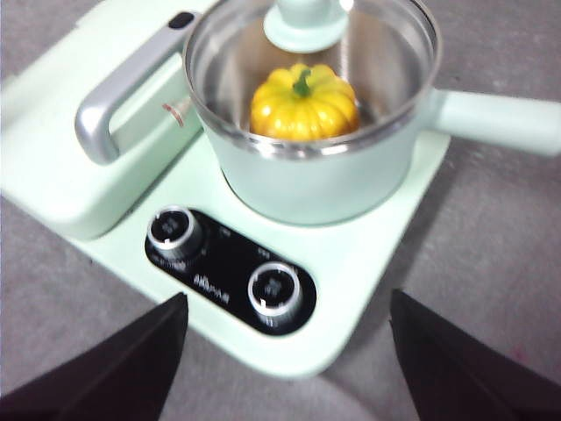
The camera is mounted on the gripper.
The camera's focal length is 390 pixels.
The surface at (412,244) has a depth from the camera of 32.9 cm.
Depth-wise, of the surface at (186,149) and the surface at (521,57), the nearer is the surface at (186,149).
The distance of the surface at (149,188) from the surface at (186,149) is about 4.4 cm.
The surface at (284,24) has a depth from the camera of 22.4 cm.
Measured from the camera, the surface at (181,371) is 29.6 cm away.
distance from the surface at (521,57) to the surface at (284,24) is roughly 32.5 cm
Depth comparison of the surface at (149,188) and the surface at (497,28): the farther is the surface at (497,28).
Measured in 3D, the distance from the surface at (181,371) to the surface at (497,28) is 47.8 cm.
